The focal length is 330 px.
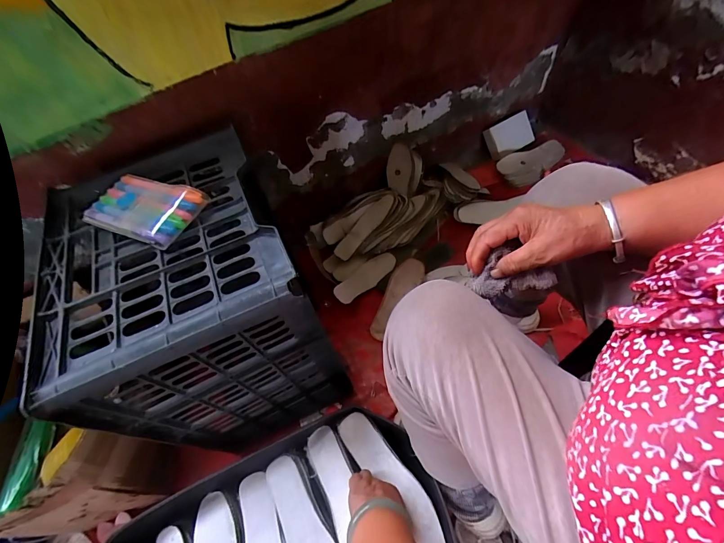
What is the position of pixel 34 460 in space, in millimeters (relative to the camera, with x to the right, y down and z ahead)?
(-539, 311, 544)

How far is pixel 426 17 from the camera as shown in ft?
2.26

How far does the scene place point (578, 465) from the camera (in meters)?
0.21

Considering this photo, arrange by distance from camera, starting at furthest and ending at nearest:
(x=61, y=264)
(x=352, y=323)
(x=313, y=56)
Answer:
1. (x=352, y=323)
2. (x=313, y=56)
3. (x=61, y=264)

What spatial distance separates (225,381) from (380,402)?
0.39 meters

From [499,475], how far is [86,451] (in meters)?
0.56

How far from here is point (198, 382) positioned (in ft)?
1.38

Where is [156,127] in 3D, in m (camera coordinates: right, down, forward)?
(-0.359, -0.252, 0.578)

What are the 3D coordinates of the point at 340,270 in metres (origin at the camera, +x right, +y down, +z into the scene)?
(-0.059, -0.002, 0.896)

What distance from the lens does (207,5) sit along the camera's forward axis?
0.51m

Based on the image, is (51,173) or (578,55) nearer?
(51,173)

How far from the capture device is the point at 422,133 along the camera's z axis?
37.02 inches

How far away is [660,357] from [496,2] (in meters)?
0.83

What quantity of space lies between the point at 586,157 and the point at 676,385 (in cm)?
108.6

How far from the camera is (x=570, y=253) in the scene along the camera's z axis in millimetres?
315

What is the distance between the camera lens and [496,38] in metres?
0.81

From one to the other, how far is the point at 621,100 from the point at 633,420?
106.1 centimetres

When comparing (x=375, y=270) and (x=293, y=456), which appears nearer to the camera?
(x=293, y=456)

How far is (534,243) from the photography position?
1.064 ft

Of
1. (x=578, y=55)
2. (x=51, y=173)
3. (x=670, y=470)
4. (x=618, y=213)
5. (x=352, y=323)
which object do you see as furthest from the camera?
(x=578, y=55)

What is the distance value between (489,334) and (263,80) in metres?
0.62

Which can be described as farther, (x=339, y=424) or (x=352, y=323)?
(x=352, y=323)

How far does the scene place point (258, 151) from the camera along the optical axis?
71.8 centimetres
